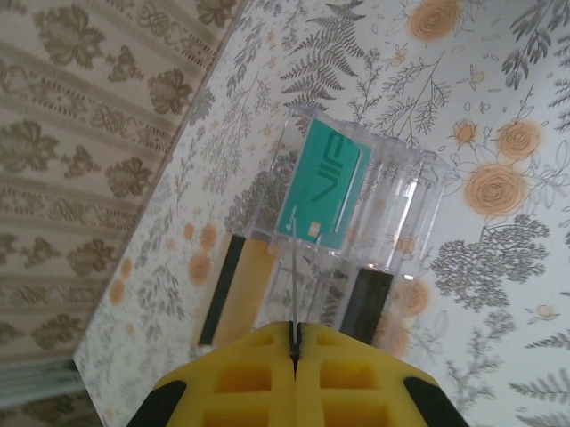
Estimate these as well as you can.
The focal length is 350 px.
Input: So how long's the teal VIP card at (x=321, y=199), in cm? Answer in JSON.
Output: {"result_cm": 8.5}
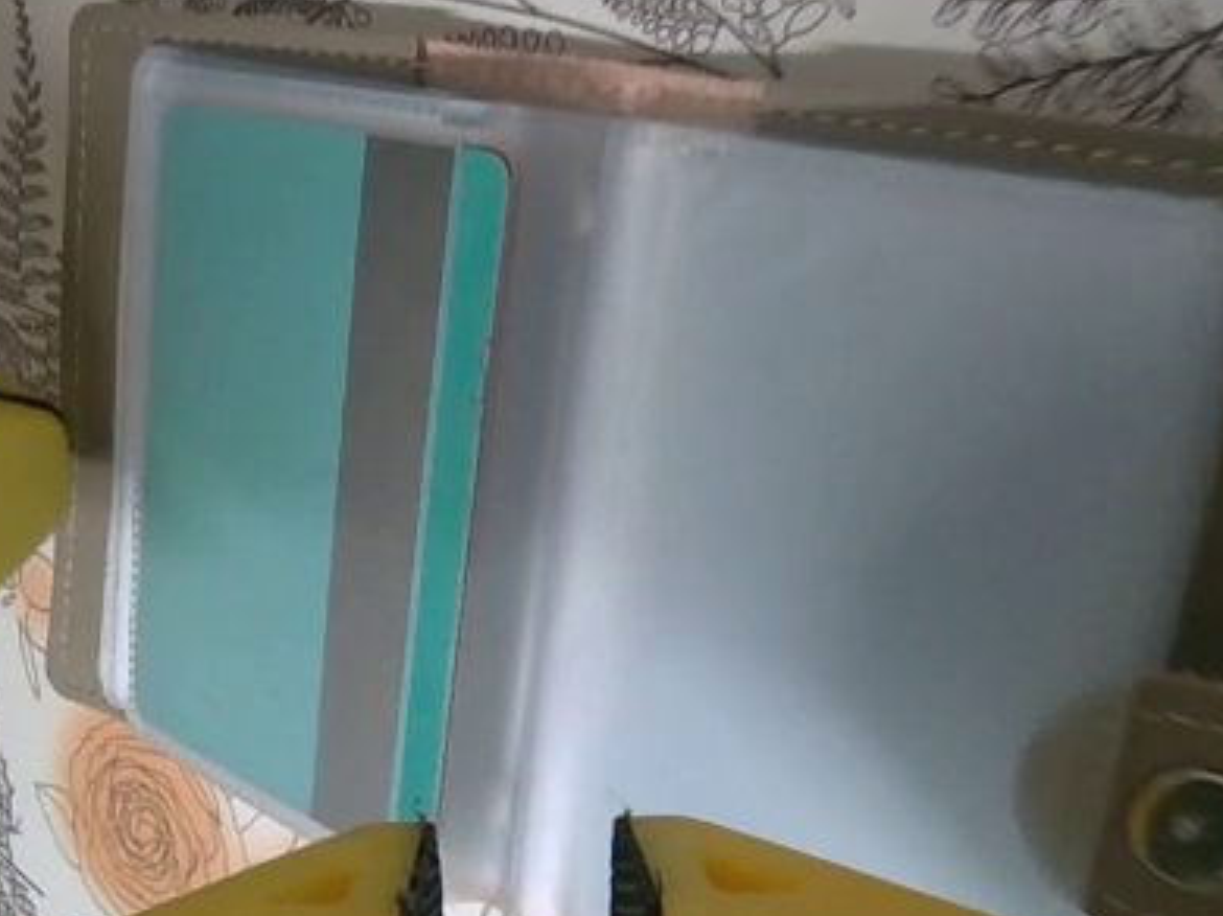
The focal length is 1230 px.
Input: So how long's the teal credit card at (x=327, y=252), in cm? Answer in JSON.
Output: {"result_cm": 8.7}
